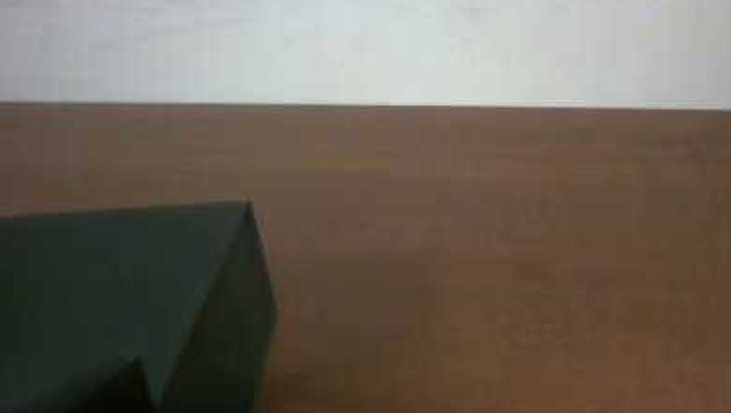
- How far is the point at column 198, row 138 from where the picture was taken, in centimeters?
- about 62 cm
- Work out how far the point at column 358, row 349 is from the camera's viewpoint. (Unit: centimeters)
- about 35 cm
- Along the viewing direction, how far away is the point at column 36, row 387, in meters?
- about 0.24 m
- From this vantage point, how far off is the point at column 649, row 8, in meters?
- about 0.52 m
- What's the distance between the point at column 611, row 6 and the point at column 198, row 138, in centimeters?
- about 42 cm
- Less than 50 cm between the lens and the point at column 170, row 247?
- yep
